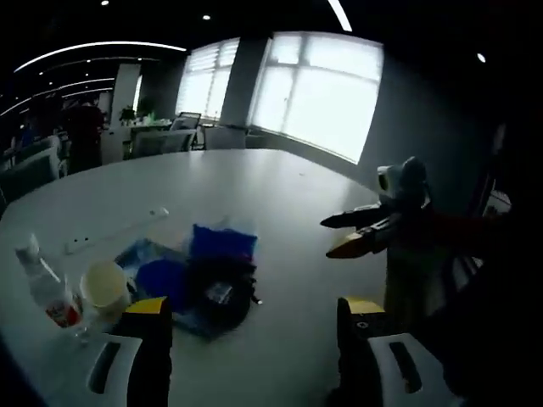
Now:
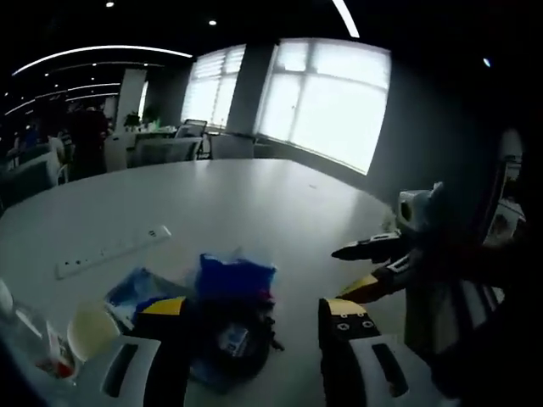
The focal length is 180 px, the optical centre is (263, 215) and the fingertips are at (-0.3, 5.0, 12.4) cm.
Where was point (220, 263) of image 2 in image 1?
[209, 230]
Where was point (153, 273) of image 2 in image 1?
[154, 242]
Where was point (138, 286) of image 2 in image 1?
[140, 252]
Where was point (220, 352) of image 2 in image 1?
[208, 301]
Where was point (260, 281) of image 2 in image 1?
[243, 247]
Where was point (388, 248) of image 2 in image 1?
[370, 217]
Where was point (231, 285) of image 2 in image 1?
[218, 248]
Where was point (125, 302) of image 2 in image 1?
[128, 266]
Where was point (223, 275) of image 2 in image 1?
[212, 240]
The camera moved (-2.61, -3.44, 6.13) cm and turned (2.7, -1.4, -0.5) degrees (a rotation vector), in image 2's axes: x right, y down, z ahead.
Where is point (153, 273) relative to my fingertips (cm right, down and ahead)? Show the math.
In image 1: (154, 242)
Lens distortion: too large to triangulate
Depth by eye ≈ 26.9 cm
Right of the camera ≈ -20.0 cm
Down from the camera ≈ 10.6 cm
Offset = (right, down, depth) − fingertips = (-20.0, 10.6, 26.9) − (-0.3, 5.0, 12.4) = (-19.7, 5.6, 14.5) cm
Between the fingers? no
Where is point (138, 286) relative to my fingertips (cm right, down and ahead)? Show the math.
In image 1: (140, 252)
Lens distortion: too large to triangulate
Depth by eye ≈ 23.6 cm
Right of the camera ≈ -21.4 cm
Down from the camera ≈ 12.2 cm
Offset = (right, down, depth) − fingertips = (-21.4, 12.2, 23.6) − (-0.3, 5.0, 12.4) = (-21.1, 7.2, 11.2) cm
Between the fingers? no
